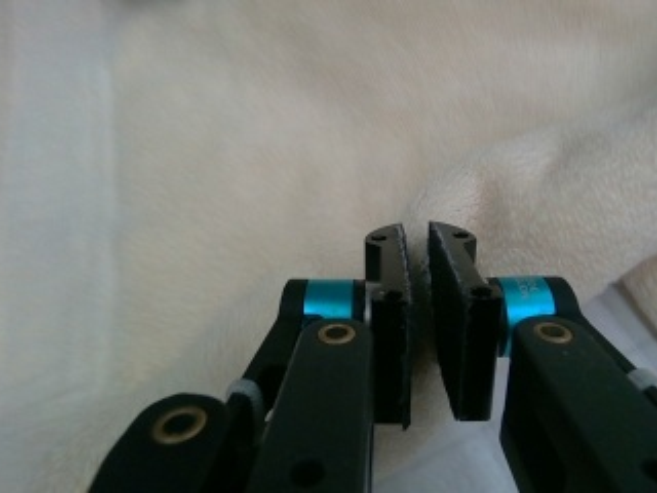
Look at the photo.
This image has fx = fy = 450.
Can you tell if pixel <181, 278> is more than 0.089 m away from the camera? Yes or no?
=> Yes
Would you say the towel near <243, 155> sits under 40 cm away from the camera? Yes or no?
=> Yes
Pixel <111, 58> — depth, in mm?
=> About 230 mm
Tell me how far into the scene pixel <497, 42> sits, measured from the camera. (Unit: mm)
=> About 179 mm
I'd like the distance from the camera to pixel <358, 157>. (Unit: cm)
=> About 16.6 cm
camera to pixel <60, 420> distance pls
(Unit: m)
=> About 0.128 m
